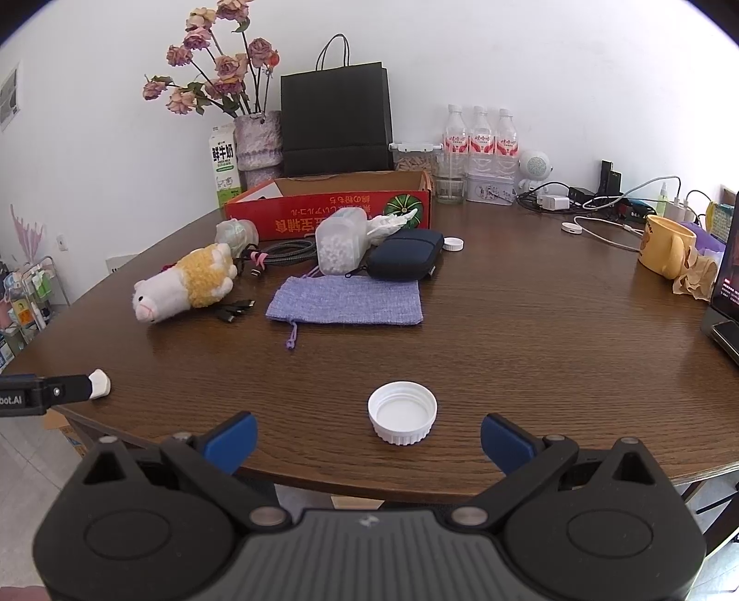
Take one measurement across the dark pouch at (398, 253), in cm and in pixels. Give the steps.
Physical size: about 7.3 cm
Opposite edges: (371, 252), (437, 256)
Size in the image = sqrt((437 - 371)^2 + (256 - 252)^2) = 66 px
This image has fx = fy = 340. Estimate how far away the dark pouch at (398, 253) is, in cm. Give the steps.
Depth = focal length * physical size / size in the image = 340 * 7.3 / 66 = 37.6 cm
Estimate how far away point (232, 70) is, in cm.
54.1
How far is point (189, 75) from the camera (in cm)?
71.0
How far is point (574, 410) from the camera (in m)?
0.205
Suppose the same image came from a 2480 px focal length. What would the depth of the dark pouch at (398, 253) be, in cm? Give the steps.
Depth = focal length * physical size / size in the image = 2480 * 7.3 / 66 = 274.3 cm
